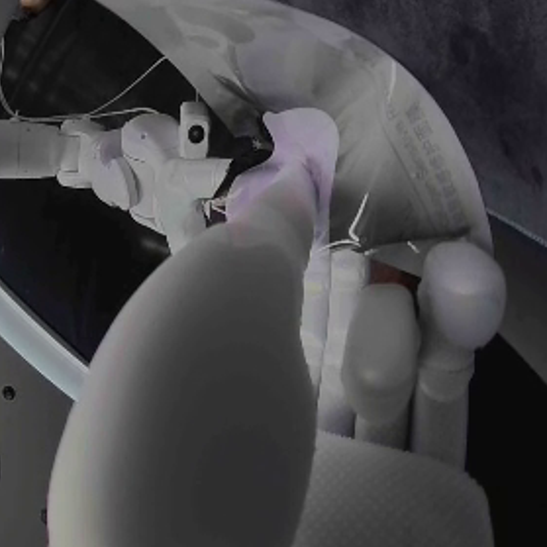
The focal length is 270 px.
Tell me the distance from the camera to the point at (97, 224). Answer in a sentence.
It's about 47.3 inches away.
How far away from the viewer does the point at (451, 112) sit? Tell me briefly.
Depth: 5.7 inches.
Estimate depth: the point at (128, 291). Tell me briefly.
About 53.6 inches from the camera.
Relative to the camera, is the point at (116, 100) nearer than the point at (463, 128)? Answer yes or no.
No
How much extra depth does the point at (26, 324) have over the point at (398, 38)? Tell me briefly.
43.6 inches.
